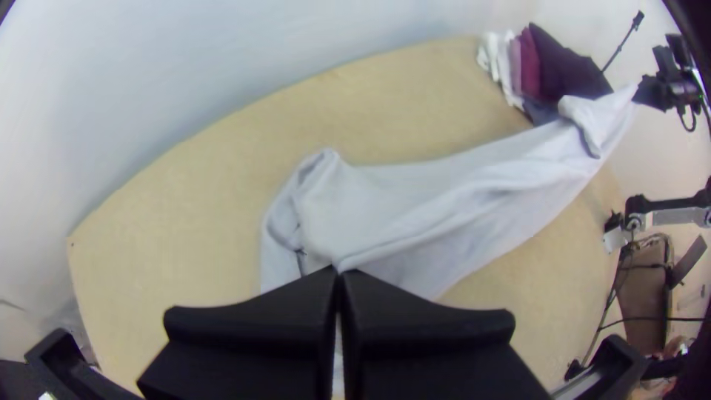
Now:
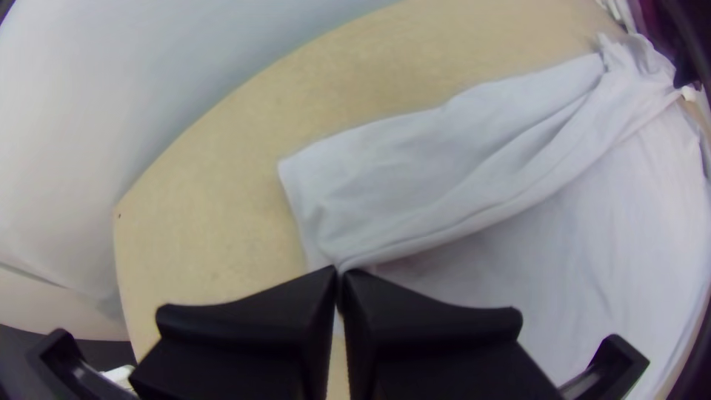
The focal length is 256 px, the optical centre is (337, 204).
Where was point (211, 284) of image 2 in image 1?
[153, 293]
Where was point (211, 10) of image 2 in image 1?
[148, 95]
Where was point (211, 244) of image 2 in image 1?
[151, 268]
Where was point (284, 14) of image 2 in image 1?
[198, 99]
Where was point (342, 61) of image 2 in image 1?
[232, 145]
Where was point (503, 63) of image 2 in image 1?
[341, 147]
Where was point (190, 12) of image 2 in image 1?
[134, 97]
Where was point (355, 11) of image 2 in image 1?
[250, 93]
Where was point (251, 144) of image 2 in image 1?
[173, 203]
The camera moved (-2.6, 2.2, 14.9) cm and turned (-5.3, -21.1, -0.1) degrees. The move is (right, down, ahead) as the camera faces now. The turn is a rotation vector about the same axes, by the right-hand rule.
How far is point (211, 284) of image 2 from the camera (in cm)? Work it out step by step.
Same point in image 1: (153, 293)
Lens distortion: too large to triangulate
Depth by eye ≈ 19.1 cm
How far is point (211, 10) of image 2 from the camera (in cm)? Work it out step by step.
Same point in image 1: (148, 95)
Lens distortion: too large to triangulate
Depth by eye ≈ 19.1 cm
